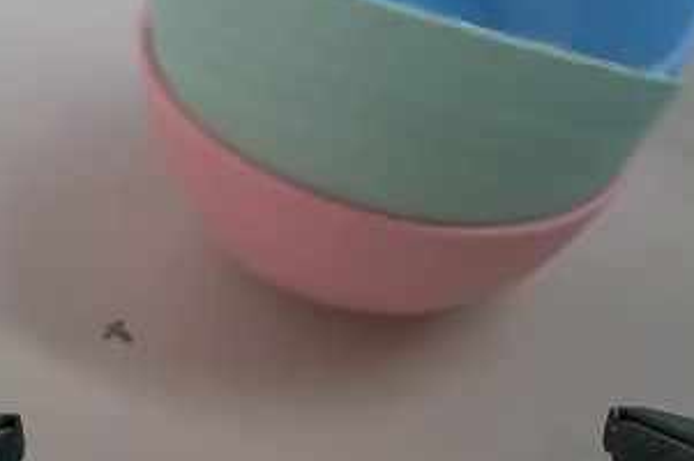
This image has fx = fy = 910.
Need the green bowl near <381, 95>'s length. I need it in metres. Tell me briefly. About 0.110 m.
how far away is the pink bowl near <367, 245> from the camera in this shot
I need it in metres. Tell me briefly. Depth: 0.211 m.
Tell me the distance from the viewpoint to the green bowl near <381, 95>. I need it in metres. Tell me briefly. About 0.183 m.
